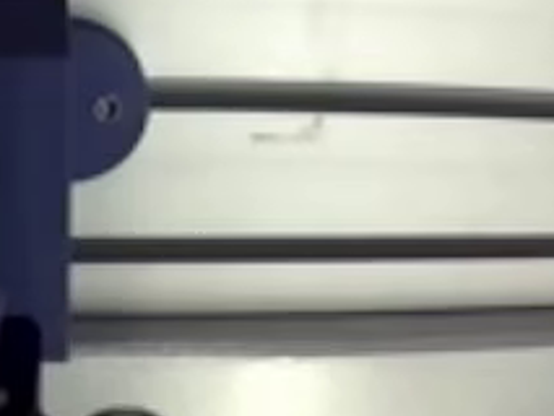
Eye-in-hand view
camera range to the spot at <357, 97> - 28.6 cm
camera range to the spot at <110, 120> - 25.7 cm
greater camera distance (the spot at <271, 170>, the spot at <14, 107>) - the spot at <271, 170>
the spot at <323, 170> observed depth - 29.1 cm
the spot at <355, 123> camera depth - 28.7 cm
